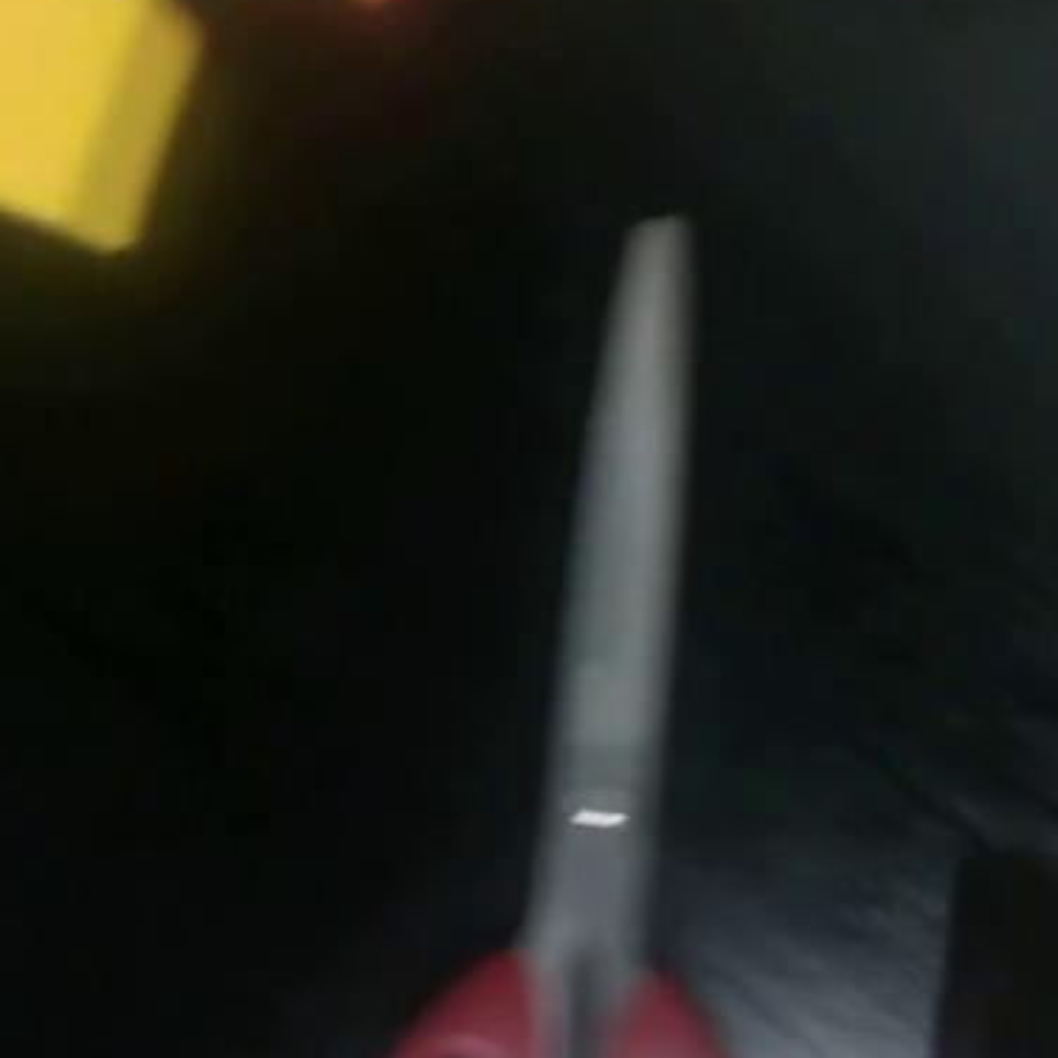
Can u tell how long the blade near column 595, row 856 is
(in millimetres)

112 millimetres

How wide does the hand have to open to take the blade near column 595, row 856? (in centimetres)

1.6 centimetres

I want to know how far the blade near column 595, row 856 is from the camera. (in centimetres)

25.9 centimetres

